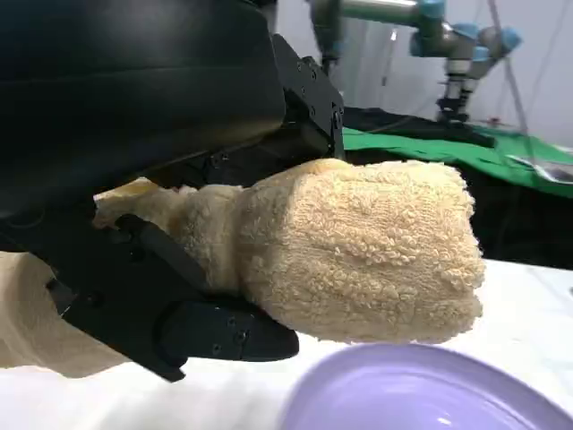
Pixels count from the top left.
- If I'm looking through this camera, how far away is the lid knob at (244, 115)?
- Not in the image.
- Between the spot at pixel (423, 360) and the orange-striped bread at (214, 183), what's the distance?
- Not in the image.
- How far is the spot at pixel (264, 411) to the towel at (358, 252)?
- 0.194 metres.
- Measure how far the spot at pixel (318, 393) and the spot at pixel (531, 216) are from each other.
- 0.703 metres.
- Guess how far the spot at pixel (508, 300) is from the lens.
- 0.412 metres.
